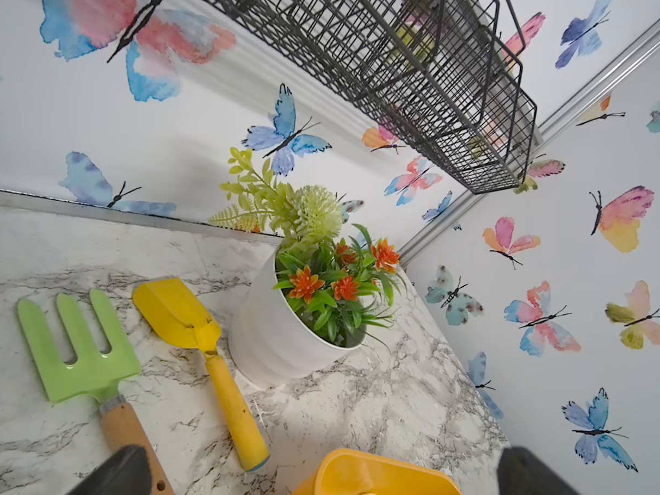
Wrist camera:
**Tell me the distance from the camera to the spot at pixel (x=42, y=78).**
About 12.1 inches

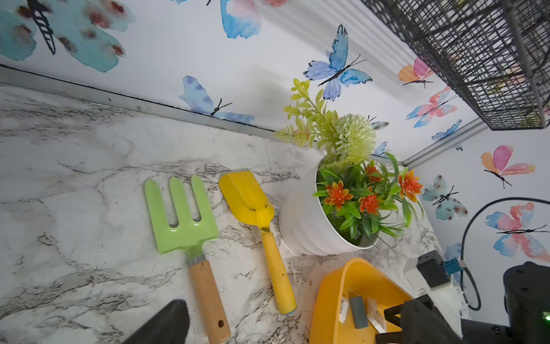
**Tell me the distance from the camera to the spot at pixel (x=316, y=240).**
About 11.2 inches

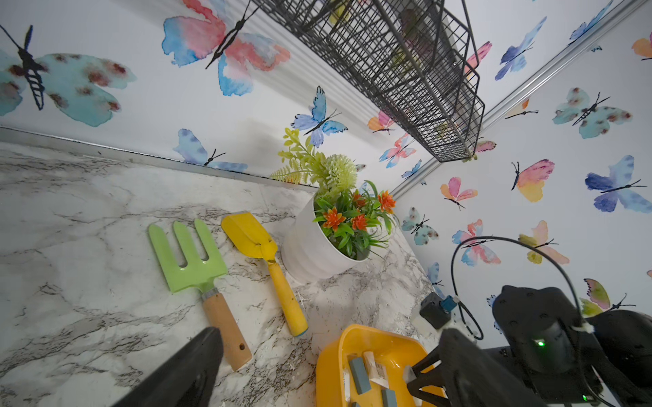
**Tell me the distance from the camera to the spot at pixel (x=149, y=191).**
About 12.2 inches

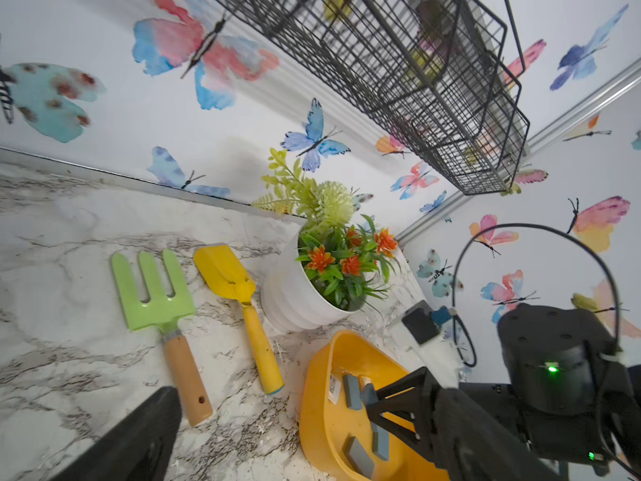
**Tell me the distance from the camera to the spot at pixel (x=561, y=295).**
About 27.3 inches

